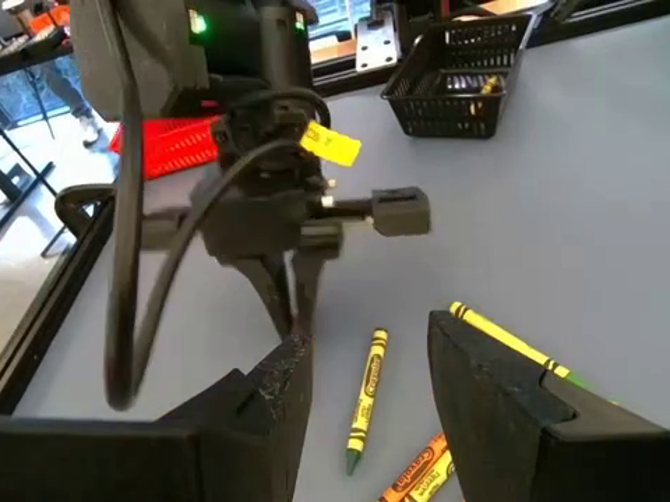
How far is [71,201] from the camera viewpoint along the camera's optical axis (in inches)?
19.73

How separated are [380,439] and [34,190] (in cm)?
301.0

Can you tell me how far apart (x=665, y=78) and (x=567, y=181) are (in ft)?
0.551

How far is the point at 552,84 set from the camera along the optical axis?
0.460 meters

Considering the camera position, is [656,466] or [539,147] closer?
[656,466]

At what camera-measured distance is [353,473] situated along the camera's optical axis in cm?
24.2

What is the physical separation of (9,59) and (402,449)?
6.822 ft

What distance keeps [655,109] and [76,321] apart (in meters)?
0.534

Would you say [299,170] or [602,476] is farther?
[299,170]

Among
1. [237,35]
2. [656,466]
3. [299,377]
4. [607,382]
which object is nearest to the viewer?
[656,466]

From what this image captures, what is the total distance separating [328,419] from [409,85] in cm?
35.0

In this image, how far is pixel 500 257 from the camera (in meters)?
0.322

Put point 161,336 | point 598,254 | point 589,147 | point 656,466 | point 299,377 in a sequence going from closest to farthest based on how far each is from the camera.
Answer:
point 656,466 → point 299,377 → point 598,254 → point 161,336 → point 589,147

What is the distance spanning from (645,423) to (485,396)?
2.2 cm

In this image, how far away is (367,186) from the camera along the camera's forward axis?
1.374 ft

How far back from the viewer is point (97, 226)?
0.465 meters

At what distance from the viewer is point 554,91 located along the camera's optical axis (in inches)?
17.73

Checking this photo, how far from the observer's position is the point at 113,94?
0.188 meters

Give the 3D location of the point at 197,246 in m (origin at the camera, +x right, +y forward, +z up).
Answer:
(-0.130, 0.421, 0.005)

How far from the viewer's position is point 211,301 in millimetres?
363

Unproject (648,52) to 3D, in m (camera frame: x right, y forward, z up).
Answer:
(0.308, 0.454, 0.196)

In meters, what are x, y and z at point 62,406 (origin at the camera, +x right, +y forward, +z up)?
(-0.202, 0.324, -0.115)

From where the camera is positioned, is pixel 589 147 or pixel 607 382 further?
pixel 589 147
